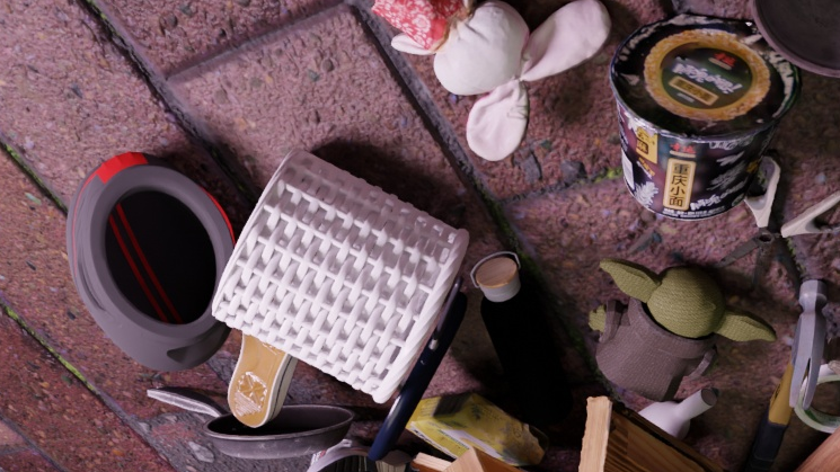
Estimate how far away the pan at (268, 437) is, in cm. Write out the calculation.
Edge pixels: (146, 393), (354, 419)
Real size parallel to the image plane ≈ 26.9 cm
Size in the image = √((354 - 146)² + (419 - 393)²) = 210 px
Focal length ≈ 1030 px
Distance = focal length × real size / size in the image = 1030 × 26.9 / 210 = 131.9 cm
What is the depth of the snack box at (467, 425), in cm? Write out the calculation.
Edge pixels: (424, 398), (537, 465)
Real size parallel to the image plane ≈ 15.4 cm
Size in the image = √((537 - 424)² + (465 - 398)²) = 131 px
Distance = focal length × real size / size in the image = 1030 × 15.4 / 131 = 121.1 cm
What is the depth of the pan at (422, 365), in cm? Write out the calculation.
Edge pixels: (464, 293), (376, 460)
Real size parallel to the image plane ≈ 18.4 cm
Size in the image = √((464 - 376)² + (460 - 293)²) = 189 px
Distance = focal length × real size / size in the image = 1030 × 18.4 / 189 = 100.3 cm
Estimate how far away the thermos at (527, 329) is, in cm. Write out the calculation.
Edge pixels: (491, 254), (554, 425)
Real size parallel to the image plane ≈ 19.4 cm
Size in the image = √((554 - 491)² + (425 - 254)²) = 182 px
Distance = focal length × real size / size in the image = 1030 × 19.4 / 182 = 109.8 cm
